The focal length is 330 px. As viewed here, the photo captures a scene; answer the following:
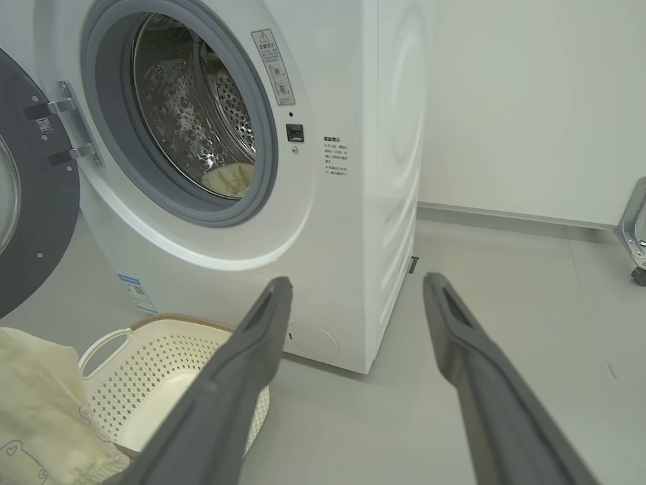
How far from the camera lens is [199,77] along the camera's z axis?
2.454 feet

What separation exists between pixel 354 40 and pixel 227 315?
0.553m

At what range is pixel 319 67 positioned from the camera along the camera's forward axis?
351 mm

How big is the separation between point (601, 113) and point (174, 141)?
1.004m

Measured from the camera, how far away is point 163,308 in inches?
30.86

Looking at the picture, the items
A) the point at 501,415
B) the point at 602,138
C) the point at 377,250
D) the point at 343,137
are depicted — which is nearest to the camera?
the point at 501,415

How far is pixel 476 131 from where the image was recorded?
2.853 feet

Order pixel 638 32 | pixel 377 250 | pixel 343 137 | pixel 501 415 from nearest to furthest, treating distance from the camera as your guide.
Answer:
1. pixel 501 415
2. pixel 343 137
3. pixel 377 250
4. pixel 638 32

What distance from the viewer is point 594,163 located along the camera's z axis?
81.8cm

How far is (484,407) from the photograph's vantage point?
6.3cm

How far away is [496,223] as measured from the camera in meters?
1.043

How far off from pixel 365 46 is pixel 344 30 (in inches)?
0.94

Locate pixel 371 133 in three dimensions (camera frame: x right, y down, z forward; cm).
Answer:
(5.7, -12.9, 38.8)

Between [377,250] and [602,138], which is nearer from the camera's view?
[377,250]

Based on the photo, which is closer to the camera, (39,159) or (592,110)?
(39,159)

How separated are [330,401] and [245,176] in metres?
0.501

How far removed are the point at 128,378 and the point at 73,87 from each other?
1.626 ft

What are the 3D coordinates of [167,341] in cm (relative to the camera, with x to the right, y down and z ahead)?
(-29.7, 19.2, 67.3)

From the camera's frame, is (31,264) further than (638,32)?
No

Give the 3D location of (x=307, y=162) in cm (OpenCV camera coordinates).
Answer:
(-2.0, -10.4, 43.9)

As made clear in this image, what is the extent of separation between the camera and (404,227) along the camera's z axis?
2.379ft

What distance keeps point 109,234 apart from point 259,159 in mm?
422

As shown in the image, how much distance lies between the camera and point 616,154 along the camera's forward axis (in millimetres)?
789
